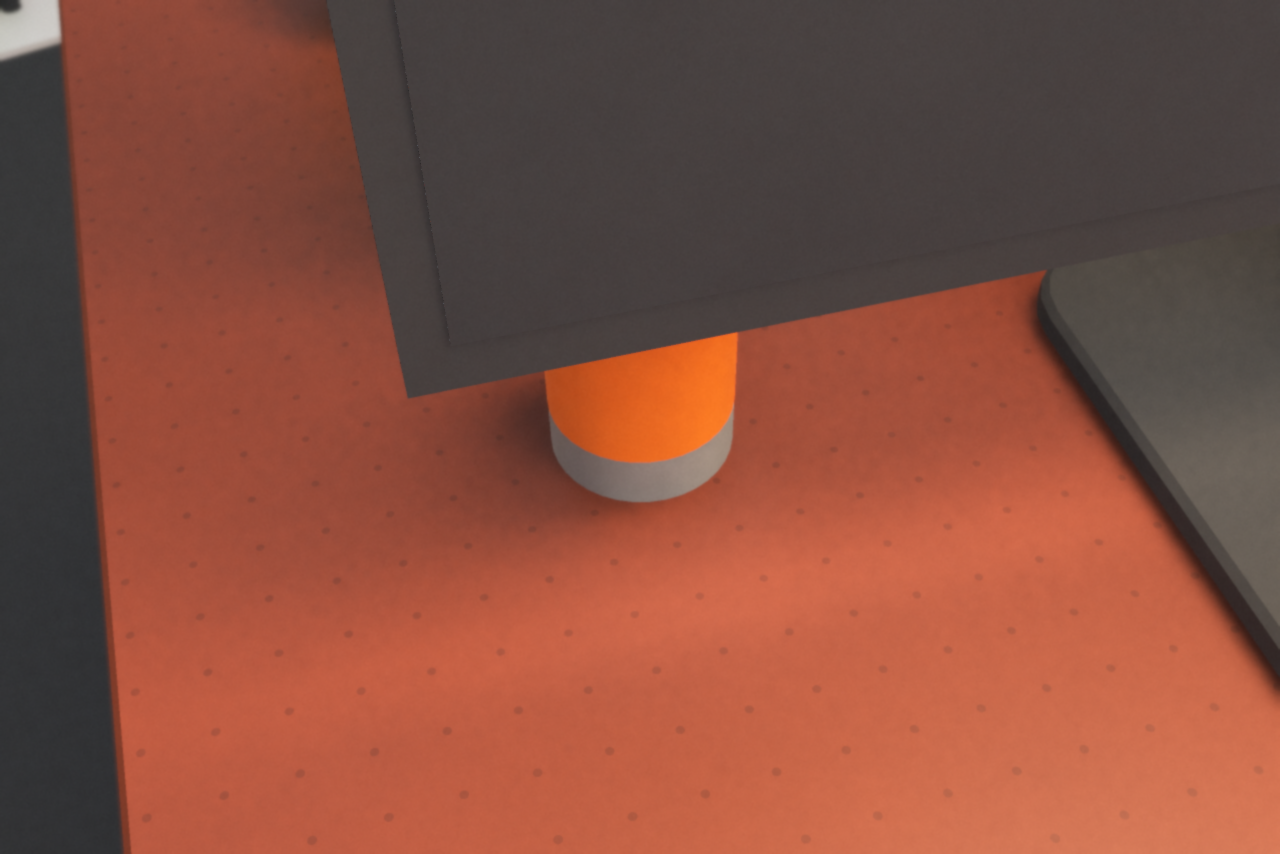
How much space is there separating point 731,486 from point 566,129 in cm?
15.2

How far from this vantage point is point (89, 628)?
1.099 meters

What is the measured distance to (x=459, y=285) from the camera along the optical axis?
23.1 cm

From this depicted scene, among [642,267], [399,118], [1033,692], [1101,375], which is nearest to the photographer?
[399,118]

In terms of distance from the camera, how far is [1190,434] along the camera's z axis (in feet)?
1.132

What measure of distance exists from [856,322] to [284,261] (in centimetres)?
16.9

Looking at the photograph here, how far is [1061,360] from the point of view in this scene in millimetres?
378

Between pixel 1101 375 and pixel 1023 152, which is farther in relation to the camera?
pixel 1101 375

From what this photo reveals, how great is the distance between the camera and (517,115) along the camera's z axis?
0.210 m

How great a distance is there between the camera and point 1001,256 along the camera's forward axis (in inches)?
10.28

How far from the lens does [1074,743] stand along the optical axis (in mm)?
299

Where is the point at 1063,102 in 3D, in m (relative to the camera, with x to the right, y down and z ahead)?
(0.072, -0.055, 0.237)

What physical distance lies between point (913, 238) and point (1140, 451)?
12.7cm

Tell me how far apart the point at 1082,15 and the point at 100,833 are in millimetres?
949

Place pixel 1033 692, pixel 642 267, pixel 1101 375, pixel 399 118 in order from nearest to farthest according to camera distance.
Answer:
1. pixel 399 118
2. pixel 642 267
3. pixel 1033 692
4. pixel 1101 375

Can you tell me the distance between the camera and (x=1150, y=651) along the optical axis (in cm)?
31.4

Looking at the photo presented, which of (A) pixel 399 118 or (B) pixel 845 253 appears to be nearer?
(A) pixel 399 118

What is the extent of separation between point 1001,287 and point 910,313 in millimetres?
29

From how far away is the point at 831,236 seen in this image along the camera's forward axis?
245mm

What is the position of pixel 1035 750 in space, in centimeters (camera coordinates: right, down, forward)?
(8.5, 6.9, 29.8)

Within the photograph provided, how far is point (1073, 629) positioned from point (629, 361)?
0.390 ft

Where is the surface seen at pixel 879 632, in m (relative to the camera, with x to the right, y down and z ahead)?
(0.055, 0.047, 0.319)
